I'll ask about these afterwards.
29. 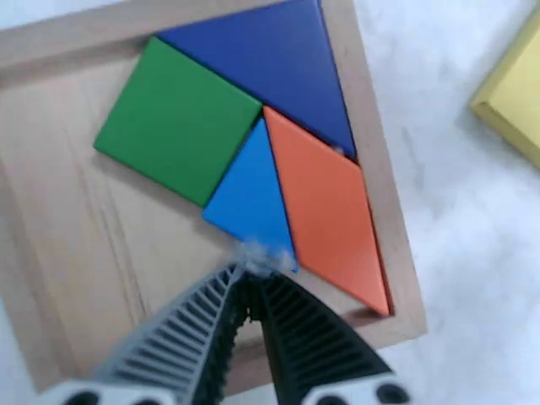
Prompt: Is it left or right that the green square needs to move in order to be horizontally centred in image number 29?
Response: Right

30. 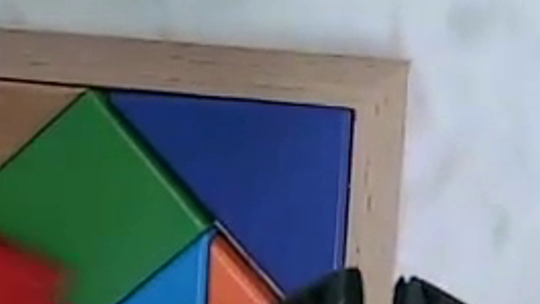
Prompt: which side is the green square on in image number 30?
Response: Left

